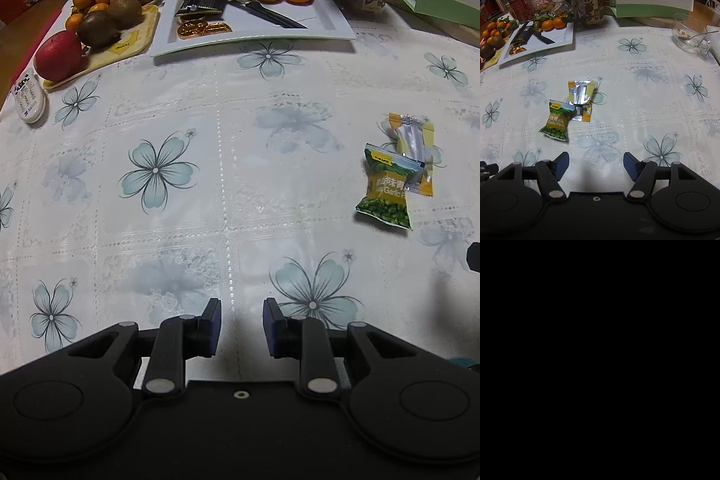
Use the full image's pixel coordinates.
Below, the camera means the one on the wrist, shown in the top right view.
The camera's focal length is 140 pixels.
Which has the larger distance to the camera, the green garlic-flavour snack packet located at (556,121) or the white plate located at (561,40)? The white plate, I'd say.
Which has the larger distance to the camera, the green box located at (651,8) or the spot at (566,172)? The green box located at (651,8), I'd say.
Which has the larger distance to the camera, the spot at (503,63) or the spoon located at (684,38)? The spot at (503,63), I'd say.
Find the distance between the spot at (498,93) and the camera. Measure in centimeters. Around 28.9 cm.
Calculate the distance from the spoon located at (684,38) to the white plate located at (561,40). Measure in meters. ~0.335 m
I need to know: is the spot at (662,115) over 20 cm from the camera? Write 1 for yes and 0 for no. 1
